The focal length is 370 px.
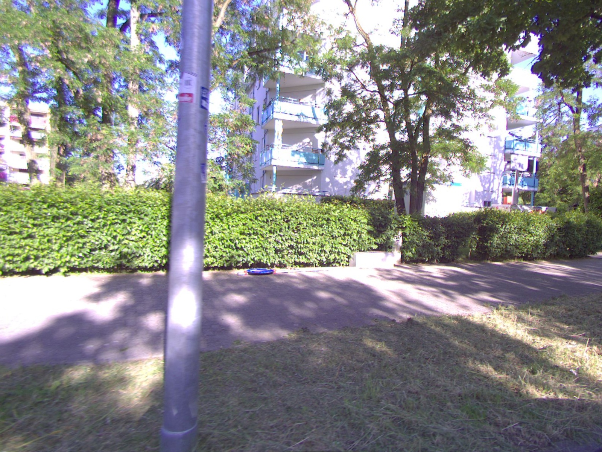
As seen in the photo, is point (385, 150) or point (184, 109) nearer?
point (184, 109)

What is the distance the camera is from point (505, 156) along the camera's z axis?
106ft

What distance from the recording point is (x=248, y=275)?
7086mm

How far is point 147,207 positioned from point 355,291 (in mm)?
3996

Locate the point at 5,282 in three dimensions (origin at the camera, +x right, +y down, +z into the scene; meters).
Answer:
(-4.46, 0.82, 5.84)

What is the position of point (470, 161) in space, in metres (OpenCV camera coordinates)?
(7.22, -2.62, 15.41)

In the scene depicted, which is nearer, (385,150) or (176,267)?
(176,267)

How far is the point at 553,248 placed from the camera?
1248 centimetres

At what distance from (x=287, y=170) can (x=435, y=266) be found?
17719 mm

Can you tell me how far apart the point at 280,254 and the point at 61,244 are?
4.03 metres

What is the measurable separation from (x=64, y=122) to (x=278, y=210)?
29.2 feet

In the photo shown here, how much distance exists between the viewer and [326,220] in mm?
8439

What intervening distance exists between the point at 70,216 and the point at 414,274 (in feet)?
22.0

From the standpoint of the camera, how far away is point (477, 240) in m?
11.5

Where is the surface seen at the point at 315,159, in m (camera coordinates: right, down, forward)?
(0.96, -4.12, 23.95)

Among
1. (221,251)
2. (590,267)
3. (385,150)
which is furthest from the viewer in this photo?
(385,150)

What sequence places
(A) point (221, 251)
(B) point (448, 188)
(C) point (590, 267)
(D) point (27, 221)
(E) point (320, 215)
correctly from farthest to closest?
(B) point (448, 188) > (C) point (590, 267) > (E) point (320, 215) > (A) point (221, 251) > (D) point (27, 221)

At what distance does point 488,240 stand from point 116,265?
9903mm

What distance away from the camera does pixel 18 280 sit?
602cm

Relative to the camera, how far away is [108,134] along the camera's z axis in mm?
11273

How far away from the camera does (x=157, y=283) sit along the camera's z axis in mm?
6115

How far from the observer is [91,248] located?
7229mm

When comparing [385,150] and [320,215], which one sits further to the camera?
[385,150]
